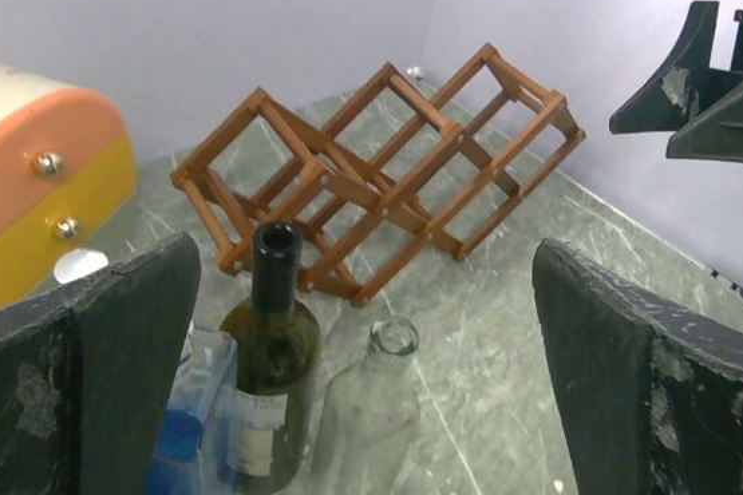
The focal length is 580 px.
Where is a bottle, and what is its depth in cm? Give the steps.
Pixel: (370, 414)
Endpoints: (326, 399), (418, 418)
Apparent span = √((418 - 326)² + (418 - 399)²) = 94 px
Physical span ≈ 6.1 cm
Depth = focal length × physical span / apparent span = 580 × 6.1 / 94 = 37.6 cm
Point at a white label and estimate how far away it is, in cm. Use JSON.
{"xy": [252, 442], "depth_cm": 42.0}
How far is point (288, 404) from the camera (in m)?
0.40
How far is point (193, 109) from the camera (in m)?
0.81
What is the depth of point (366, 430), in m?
0.37
